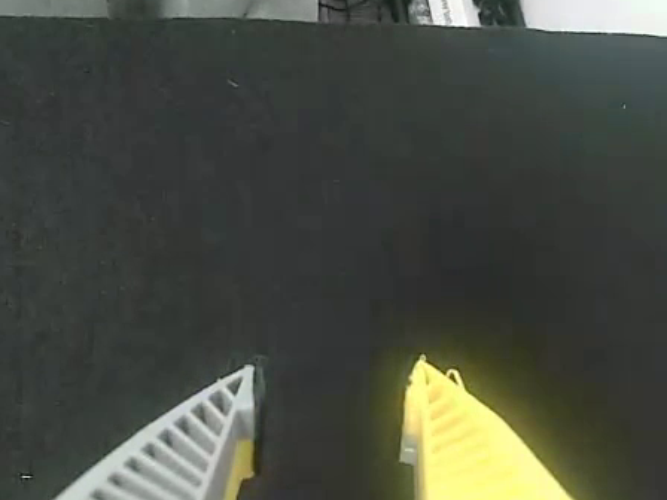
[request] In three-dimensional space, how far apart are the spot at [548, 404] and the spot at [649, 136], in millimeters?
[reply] 174 mm
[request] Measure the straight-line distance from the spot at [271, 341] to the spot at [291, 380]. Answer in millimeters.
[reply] 20 mm
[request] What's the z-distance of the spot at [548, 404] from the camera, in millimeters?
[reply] 331 mm
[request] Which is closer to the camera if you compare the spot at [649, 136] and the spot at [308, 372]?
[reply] The spot at [308, 372]
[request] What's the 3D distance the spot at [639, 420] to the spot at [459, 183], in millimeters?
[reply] 149 mm
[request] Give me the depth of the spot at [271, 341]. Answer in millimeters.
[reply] 318 mm
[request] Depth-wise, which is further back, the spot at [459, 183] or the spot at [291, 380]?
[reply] The spot at [459, 183]
